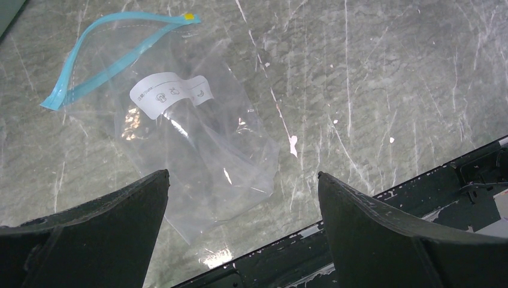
Question: If the bag @ (x=148, y=86) swapped spots with whatever lies at the centre of the frame, would the bag @ (x=148, y=86) head left or right?
Answer: right

Question: If the gripper closed right now aiming at the zipper @ (x=57, y=99), on which side of the gripper, from the camera's view, would the zipper @ (x=57, y=99) be left behind, right or left?
Answer: left

